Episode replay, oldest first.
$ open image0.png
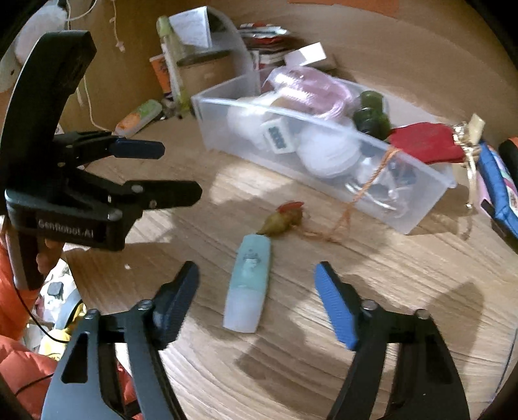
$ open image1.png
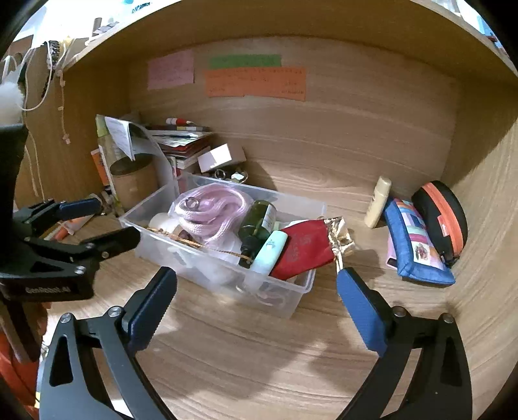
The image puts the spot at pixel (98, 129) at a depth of 28.1 centimeters.
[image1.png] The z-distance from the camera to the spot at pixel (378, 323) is 6.1 centimeters.
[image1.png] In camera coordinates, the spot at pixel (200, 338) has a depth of 18.7 centimeters.
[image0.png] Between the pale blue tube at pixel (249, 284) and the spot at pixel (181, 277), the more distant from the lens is the pale blue tube at pixel (249, 284).
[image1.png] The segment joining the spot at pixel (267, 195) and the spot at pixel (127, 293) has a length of 25.8 centimeters.
